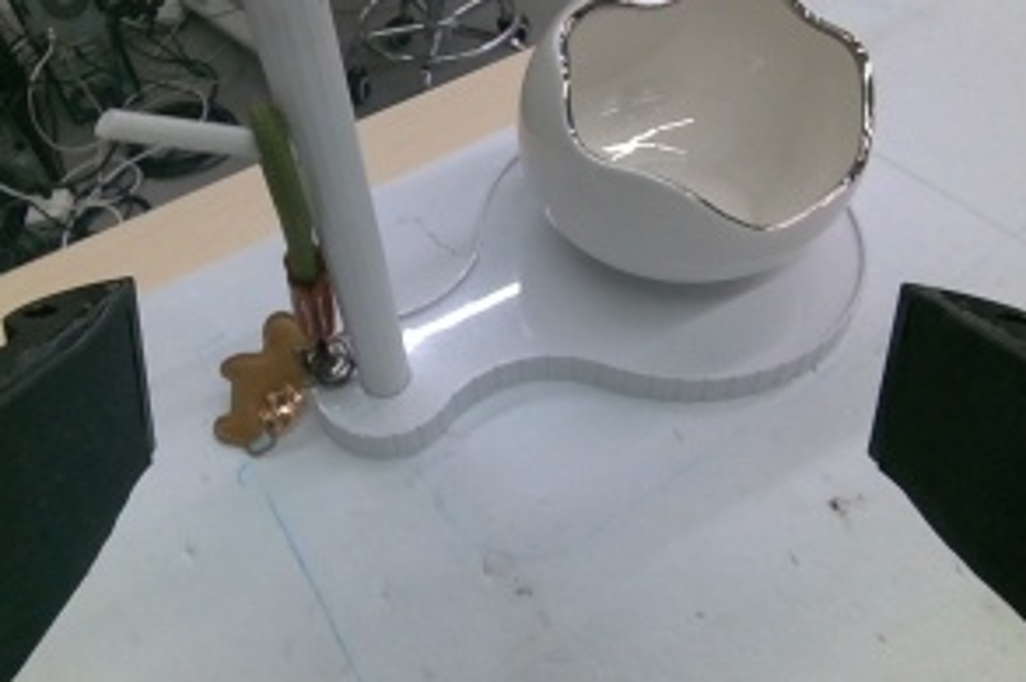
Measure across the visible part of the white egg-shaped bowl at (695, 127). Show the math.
Actual size ≈ 13.4 cm
Edges: (520, 120), (870, 120)
Size in the image = 870 − 520 = 350 px
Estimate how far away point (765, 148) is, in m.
0.33
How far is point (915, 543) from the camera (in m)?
0.26
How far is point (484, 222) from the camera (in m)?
0.36
